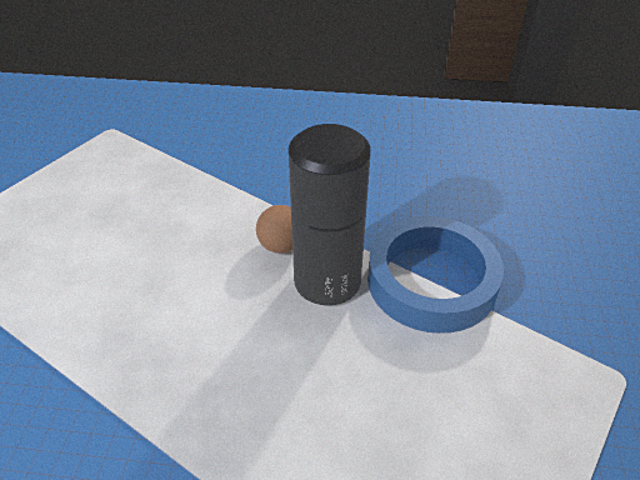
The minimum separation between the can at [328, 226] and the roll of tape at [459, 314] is 0.6 centimetres.
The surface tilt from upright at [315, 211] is 0 deg.
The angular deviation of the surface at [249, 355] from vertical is 90 deg.
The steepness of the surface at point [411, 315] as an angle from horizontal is 90 deg.
